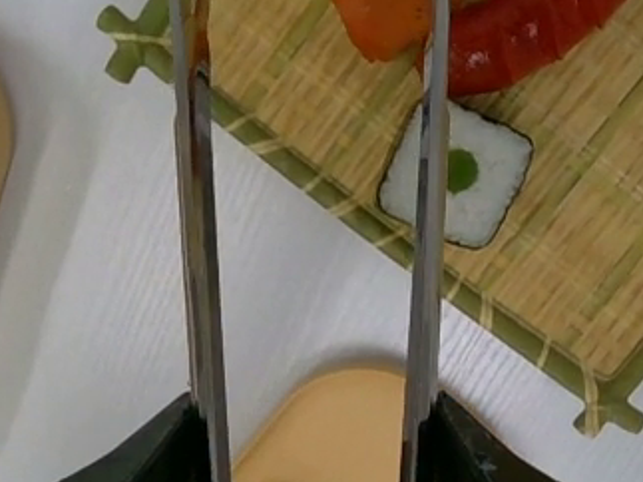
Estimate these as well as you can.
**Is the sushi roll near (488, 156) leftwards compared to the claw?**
Nope.

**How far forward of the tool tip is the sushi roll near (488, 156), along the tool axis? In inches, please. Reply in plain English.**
The along-axis distance from the fingertips to the sushi roll near (488, 156) works out to 4.4 inches.

